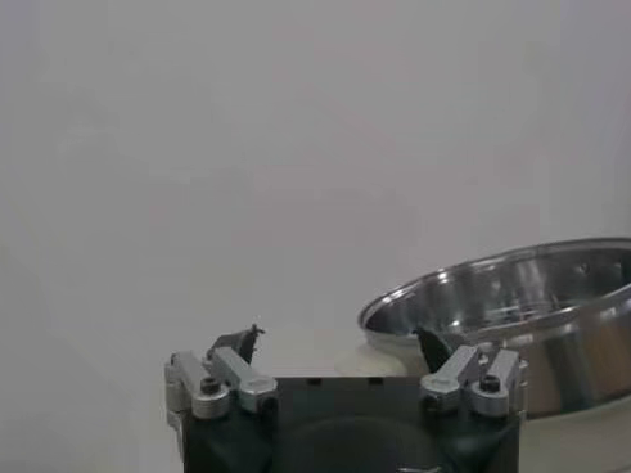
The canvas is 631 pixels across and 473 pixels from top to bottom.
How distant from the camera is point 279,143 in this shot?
2.234ft

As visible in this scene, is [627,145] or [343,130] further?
[627,145]

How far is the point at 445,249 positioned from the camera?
2.461ft

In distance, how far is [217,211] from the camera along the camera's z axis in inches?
26.31

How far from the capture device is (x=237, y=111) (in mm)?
663

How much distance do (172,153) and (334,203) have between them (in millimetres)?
268

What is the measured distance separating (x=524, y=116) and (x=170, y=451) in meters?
0.849

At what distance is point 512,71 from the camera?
2.517 feet

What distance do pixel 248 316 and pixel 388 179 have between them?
1.080 ft

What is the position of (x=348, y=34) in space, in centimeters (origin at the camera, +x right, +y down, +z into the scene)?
(5.5, -33.1, 69.2)

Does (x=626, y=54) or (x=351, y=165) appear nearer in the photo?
(x=351, y=165)

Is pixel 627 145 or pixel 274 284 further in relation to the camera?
pixel 627 145

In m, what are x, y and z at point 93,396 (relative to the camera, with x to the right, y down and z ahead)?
(-0.346, 0.248, 0.651)

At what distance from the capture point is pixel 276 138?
0.679 meters

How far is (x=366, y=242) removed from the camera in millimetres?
722

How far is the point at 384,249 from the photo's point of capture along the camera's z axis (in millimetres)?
729

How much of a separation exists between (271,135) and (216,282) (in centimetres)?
25.0
